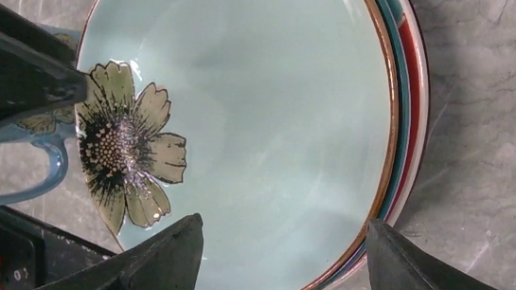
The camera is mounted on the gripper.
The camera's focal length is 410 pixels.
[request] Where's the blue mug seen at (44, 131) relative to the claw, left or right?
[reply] The answer is left.
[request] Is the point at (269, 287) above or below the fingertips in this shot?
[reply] The point at (269, 287) appears below the fingertips in the shot.
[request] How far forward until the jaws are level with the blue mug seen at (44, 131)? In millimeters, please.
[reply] Looks like 127 mm.
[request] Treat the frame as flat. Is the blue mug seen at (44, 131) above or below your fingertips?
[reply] In the frame, the blue mug seen at (44, 131) is above the fingertips.
